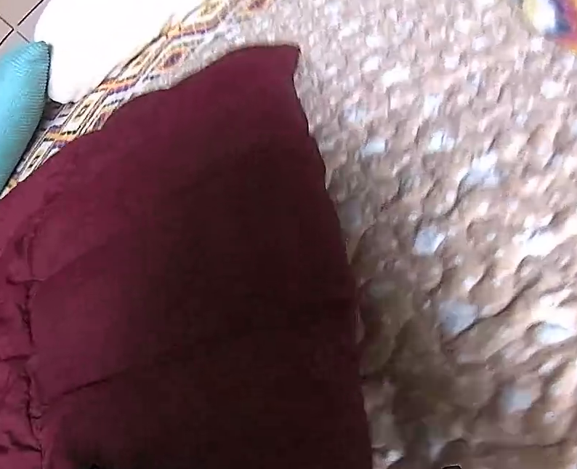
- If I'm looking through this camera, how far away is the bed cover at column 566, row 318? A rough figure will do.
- about 11 cm
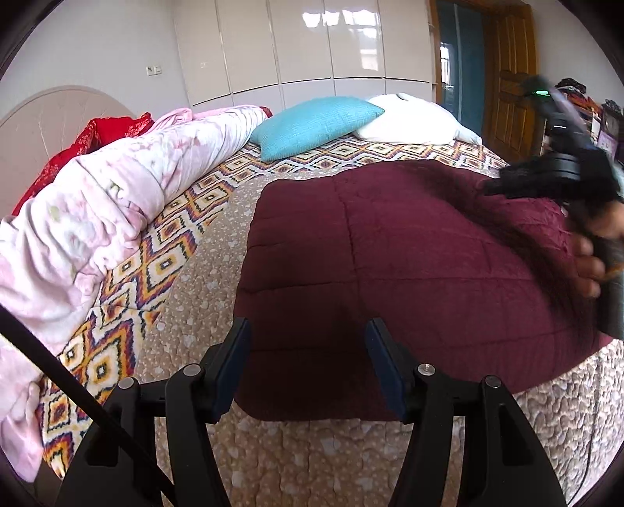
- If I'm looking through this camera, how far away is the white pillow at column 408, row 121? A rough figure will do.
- about 66 cm
